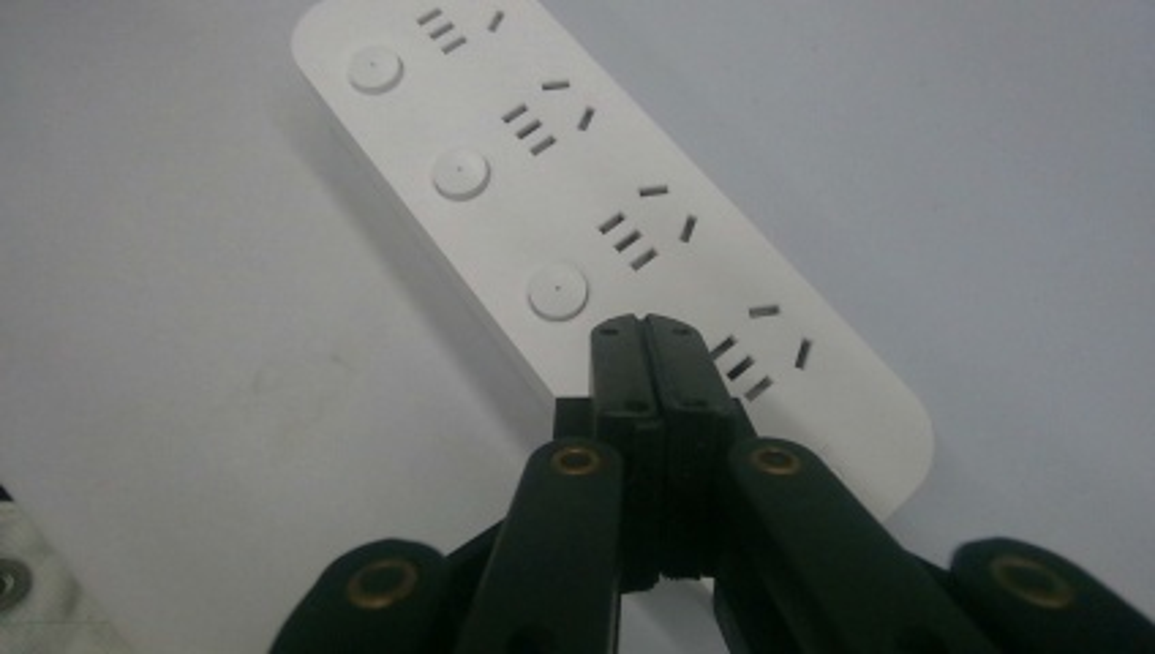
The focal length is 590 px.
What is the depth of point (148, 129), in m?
0.195
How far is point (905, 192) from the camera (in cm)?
19.2
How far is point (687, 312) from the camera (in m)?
0.145
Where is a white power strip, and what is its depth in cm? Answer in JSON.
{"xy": [584, 230], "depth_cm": 15.2}
